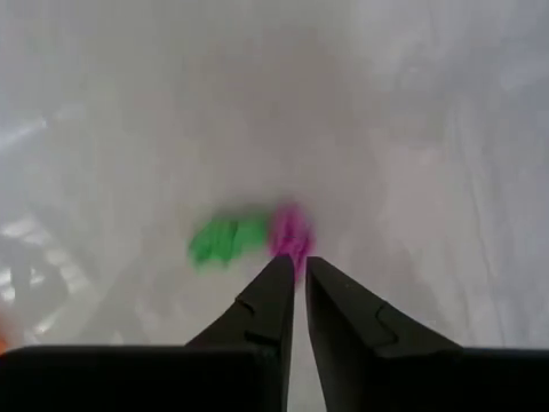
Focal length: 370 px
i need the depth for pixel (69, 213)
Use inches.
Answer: 6.1 inches.
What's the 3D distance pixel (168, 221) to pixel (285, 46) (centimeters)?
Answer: 8.2 centimeters.
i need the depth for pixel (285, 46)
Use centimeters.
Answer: 11.9 centimeters.
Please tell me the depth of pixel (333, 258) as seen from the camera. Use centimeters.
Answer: 15.5 centimeters.
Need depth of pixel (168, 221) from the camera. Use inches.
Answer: 6.0 inches.
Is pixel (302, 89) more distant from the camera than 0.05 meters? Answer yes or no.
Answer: Yes.
